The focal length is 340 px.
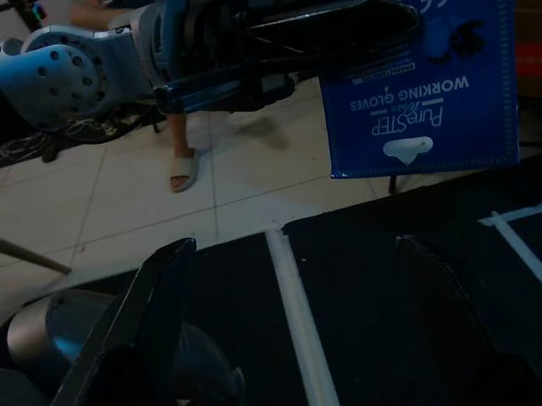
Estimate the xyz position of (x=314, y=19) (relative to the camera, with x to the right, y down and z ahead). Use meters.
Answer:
(0.019, -0.077, 0.149)

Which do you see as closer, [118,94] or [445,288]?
[445,288]

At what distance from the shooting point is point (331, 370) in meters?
0.707

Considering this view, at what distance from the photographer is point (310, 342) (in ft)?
2.473

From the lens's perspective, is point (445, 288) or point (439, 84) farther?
point (439, 84)

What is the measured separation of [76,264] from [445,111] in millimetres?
1257

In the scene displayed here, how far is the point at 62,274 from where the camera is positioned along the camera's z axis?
3.760ft

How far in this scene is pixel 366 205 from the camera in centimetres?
95.6

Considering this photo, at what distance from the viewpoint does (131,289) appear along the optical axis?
7.9cm

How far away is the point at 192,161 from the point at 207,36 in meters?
1.222

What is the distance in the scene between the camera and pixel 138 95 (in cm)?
20.8

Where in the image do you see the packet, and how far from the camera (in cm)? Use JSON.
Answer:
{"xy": [423, 93], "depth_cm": 16.4}

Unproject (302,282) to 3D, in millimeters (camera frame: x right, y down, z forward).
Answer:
(79, 213, 845)

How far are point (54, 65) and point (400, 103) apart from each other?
18.9 cm

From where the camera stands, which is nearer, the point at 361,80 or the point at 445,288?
the point at 445,288

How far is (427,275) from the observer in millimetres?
91

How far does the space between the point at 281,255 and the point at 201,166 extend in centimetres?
58.5

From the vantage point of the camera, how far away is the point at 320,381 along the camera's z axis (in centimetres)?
70.0
